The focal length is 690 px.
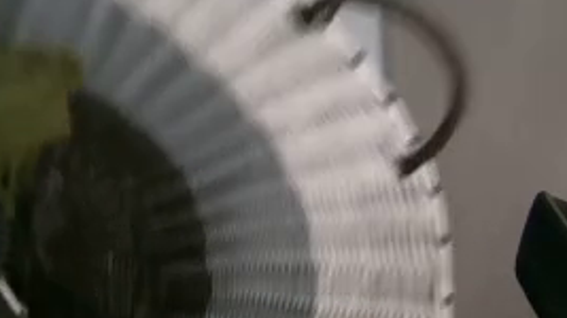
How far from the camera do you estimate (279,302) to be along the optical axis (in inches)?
25.01

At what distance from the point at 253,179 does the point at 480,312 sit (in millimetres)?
558

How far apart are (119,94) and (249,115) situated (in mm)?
134

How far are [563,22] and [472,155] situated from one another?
0.740ft

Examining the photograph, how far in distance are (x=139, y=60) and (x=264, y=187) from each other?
0.159 m

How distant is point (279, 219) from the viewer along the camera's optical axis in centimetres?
63.7

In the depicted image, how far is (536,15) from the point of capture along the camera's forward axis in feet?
3.569

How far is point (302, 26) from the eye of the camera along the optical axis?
501 millimetres

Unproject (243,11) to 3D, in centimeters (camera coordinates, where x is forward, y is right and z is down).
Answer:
(52.0, -3.1, -10.7)

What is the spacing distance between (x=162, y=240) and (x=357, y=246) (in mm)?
263

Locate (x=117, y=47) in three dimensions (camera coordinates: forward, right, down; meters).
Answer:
(0.597, -0.143, -0.095)

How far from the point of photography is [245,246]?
0.659 metres

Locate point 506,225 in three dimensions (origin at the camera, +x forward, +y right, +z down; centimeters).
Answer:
(104.9, 32.5, 10.1)

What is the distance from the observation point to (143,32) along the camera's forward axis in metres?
0.578

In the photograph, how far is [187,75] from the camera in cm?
60.1

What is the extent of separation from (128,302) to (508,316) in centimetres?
56.3

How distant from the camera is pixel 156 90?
631 mm

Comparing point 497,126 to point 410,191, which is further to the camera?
point 497,126

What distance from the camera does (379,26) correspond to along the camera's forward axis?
49.70 inches
